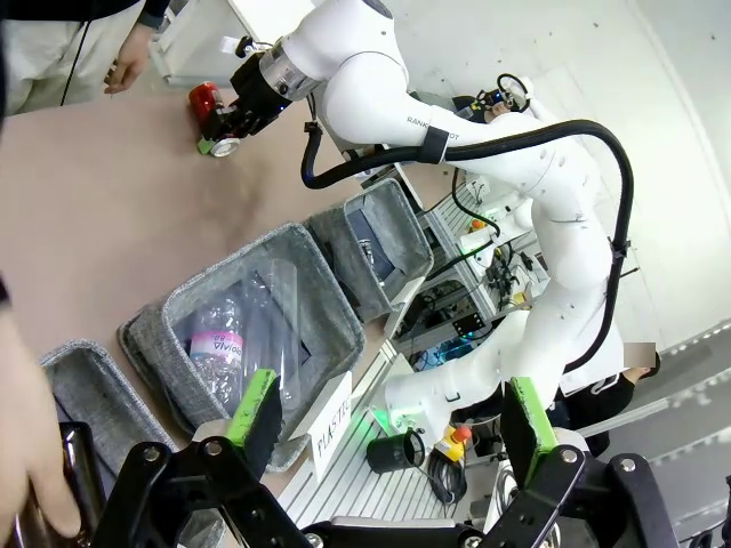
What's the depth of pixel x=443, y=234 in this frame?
183.8 centimetres
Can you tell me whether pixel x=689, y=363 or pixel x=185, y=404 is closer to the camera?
Pixel x=185, y=404
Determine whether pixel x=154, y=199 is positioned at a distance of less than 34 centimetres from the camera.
No
